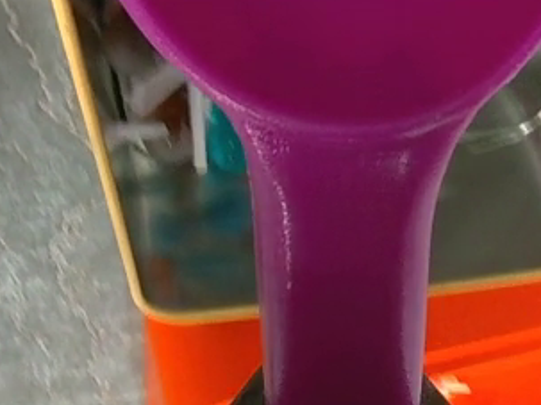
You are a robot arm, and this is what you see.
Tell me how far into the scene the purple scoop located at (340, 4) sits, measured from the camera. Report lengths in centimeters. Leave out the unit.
9.1
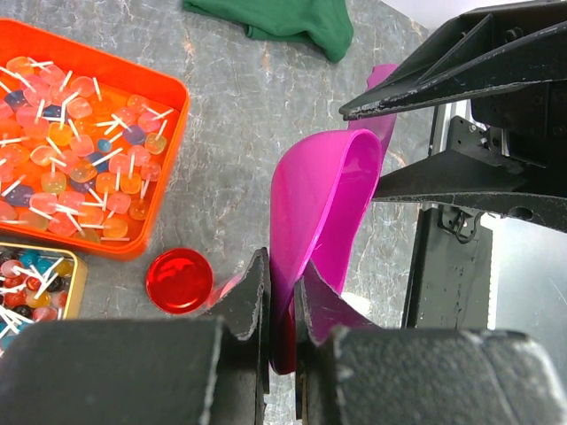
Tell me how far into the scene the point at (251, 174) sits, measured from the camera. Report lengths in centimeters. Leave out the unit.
41.6
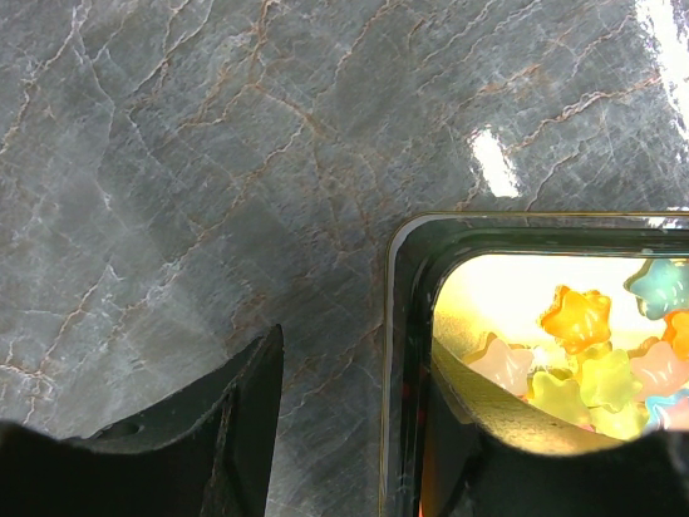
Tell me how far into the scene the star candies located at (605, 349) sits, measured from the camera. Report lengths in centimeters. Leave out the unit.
15.6
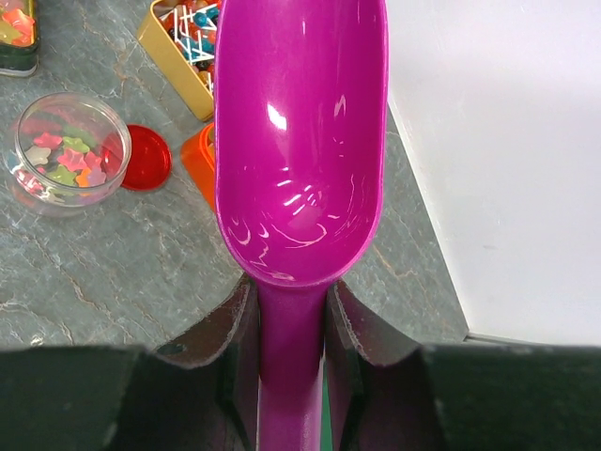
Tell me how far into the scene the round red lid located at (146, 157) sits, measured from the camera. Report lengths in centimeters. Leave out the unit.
36.7
